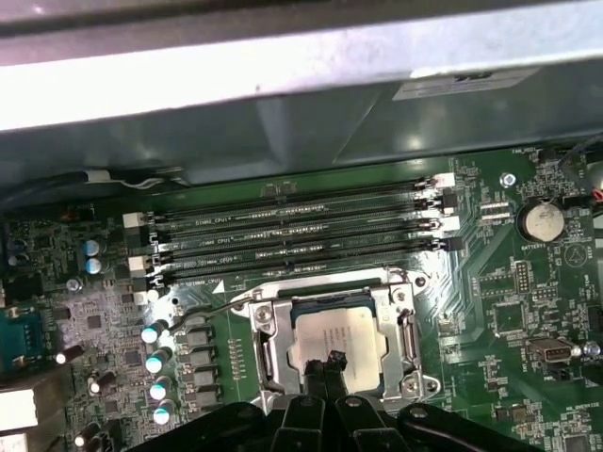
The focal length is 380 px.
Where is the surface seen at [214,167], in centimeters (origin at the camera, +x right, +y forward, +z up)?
(-3.8, 16.6, 2.9)

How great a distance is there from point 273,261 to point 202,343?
0.179 feet

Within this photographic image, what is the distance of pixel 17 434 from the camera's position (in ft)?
0.541

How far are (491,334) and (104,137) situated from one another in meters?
0.200

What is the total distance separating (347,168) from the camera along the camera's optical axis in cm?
19.2

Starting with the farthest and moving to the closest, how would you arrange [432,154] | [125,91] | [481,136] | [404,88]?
[432,154], [481,136], [404,88], [125,91]

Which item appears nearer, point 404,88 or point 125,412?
point 404,88

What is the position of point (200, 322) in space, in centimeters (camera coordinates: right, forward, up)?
(-5.0, 18.8, -4.6)

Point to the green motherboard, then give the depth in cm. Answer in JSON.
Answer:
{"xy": [509, 310], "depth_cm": 19.7}

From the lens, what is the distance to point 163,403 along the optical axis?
7.48 inches

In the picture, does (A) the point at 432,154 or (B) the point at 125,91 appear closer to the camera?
(B) the point at 125,91

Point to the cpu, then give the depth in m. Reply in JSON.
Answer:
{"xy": [337, 336], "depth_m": 0.187}

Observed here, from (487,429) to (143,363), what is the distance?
0.165 metres

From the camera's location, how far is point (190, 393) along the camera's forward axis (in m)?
0.194

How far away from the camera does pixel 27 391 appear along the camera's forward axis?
0.535 ft

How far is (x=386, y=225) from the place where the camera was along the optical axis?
192 millimetres

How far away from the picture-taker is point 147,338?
0.185 metres

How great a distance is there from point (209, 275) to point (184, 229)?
2.7 centimetres

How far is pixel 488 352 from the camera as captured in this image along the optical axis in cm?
19.8
